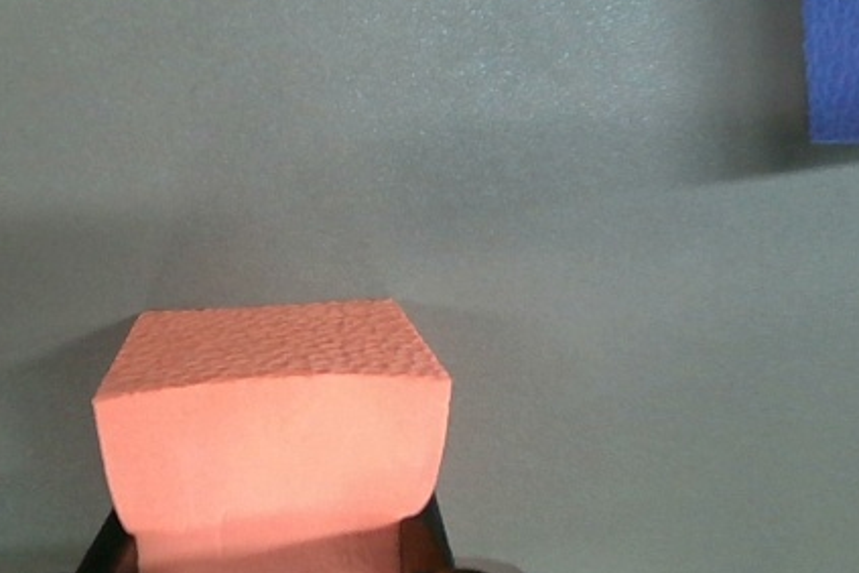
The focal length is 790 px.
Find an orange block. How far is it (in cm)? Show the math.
Pixel: (273, 437)
Endpoints: (122, 519), (424, 503)
Apparent size = √((424 - 122)² + (519 - 503)²) = 302 px
Real size ≈ 5.2 cm
Depth = focal length · real size / apparent size = 790 · 5.2 / 302 = 13.6 cm
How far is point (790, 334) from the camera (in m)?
0.205
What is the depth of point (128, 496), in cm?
13.3
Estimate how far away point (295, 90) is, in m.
0.186
